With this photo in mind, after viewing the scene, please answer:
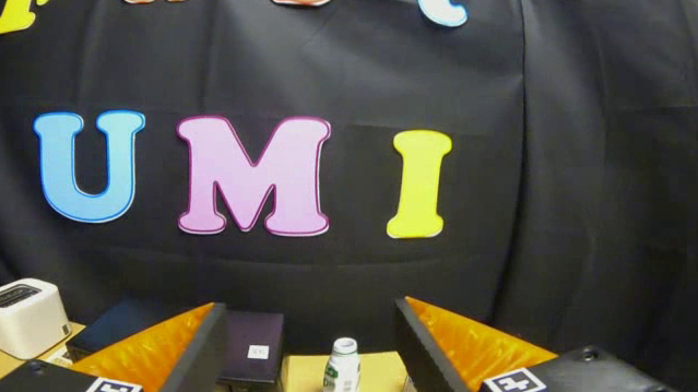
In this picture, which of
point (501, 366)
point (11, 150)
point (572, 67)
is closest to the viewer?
point (501, 366)

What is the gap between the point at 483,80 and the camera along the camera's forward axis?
38.21 inches

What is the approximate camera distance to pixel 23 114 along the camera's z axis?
667 mm

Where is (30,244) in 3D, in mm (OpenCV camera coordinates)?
(-883, 197, 704)

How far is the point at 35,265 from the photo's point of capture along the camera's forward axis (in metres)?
0.714

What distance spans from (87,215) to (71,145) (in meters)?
0.217

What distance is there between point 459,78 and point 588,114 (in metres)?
0.408

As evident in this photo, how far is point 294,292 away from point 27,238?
78.5 centimetres

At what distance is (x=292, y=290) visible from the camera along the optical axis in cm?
88.8

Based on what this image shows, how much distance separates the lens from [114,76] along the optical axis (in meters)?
0.731

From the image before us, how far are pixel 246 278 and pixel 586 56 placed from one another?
3.906 feet

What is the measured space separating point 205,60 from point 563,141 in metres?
1.024

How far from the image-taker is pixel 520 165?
3.348 ft

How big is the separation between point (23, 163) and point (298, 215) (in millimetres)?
806

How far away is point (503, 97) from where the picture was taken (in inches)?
38.86

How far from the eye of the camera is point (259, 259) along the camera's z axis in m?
0.863

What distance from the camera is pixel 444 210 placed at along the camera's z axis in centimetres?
96.5

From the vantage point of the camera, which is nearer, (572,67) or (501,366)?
(501,366)

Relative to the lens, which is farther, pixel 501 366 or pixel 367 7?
pixel 367 7

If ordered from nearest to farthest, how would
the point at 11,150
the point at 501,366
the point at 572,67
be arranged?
the point at 501,366, the point at 11,150, the point at 572,67

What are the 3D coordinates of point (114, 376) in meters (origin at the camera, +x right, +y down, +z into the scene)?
(-0.067, 0.066, 0.078)

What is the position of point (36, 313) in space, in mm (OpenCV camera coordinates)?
(-657, 331, 513)
